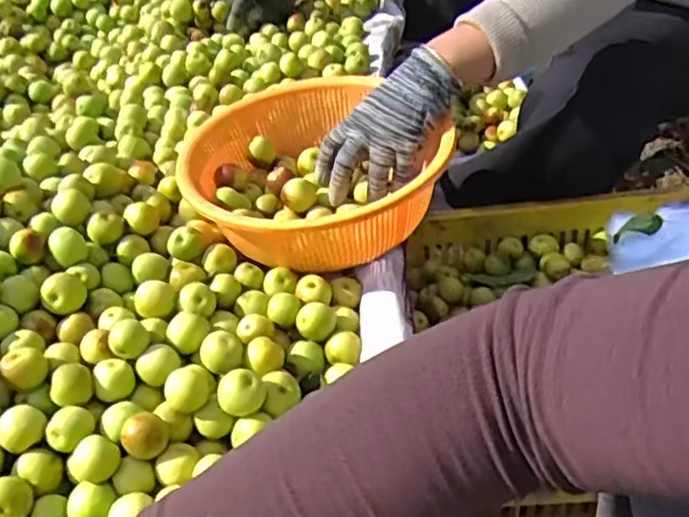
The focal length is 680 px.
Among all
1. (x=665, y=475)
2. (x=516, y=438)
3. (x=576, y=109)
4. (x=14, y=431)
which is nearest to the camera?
(x=665, y=475)

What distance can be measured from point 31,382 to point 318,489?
0.32m

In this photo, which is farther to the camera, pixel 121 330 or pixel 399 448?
pixel 121 330

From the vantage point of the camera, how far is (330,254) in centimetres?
61.9

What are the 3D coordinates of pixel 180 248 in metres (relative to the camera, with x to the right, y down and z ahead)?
(-0.154, -0.009, 0.639)

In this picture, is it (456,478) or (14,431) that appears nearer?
(456,478)

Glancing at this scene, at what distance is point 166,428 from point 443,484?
27.3 cm

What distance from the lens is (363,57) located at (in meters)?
0.95

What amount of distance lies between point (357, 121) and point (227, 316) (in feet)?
0.73

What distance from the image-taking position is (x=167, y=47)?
1031 millimetres

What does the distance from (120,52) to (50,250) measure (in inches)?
22.71

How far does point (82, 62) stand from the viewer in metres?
1.12

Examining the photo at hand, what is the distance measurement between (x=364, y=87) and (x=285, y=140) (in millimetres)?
124

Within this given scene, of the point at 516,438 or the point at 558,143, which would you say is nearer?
the point at 516,438

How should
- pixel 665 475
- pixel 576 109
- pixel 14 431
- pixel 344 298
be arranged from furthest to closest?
pixel 576 109 → pixel 344 298 → pixel 14 431 → pixel 665 475

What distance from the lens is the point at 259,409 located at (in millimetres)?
515

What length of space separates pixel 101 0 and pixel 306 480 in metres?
1.22

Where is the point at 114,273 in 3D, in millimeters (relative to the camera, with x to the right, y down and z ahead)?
(-214, 14, 631)

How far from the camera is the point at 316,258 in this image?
62.3cm

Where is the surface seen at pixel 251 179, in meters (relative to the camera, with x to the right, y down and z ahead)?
(-0.101, -0.085, 0.736)

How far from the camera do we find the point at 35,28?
3.881 feet

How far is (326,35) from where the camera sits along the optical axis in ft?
3.41

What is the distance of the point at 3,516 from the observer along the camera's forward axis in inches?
17.97
